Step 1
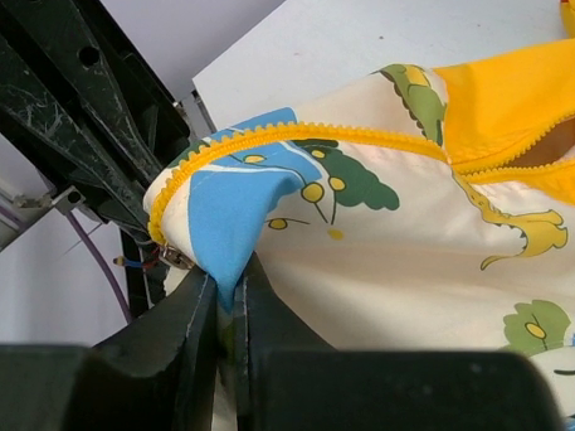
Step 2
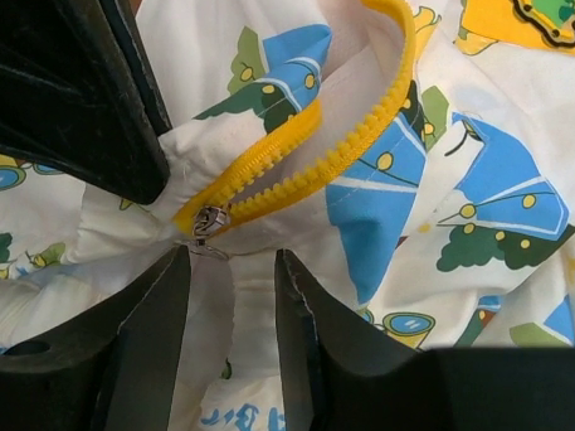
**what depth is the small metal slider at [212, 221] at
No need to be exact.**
15 centimetres

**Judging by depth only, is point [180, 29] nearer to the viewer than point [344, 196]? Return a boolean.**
false

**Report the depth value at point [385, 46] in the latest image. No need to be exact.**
20 centimetres

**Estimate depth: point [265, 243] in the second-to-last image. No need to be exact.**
15 centimetres

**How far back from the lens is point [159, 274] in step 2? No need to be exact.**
12 centimetres

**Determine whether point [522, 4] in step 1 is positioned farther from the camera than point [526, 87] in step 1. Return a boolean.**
true

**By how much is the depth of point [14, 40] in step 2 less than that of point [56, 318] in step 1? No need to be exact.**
46 centimetres

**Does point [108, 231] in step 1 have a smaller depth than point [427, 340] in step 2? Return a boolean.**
false

